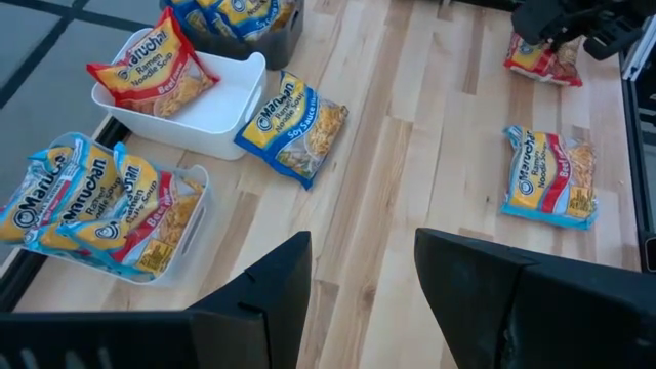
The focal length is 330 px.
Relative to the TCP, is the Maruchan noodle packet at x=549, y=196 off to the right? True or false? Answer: true
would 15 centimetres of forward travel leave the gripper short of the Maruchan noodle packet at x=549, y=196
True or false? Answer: true
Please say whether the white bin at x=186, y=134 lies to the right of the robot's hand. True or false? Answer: false
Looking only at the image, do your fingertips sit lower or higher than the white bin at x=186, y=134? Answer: lower
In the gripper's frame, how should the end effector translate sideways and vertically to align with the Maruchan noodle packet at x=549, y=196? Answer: right: 26.9 centimetres, down: 9.8 centimetres
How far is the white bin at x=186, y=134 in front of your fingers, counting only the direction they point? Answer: 32.4 centimetres
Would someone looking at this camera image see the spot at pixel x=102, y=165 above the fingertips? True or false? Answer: true
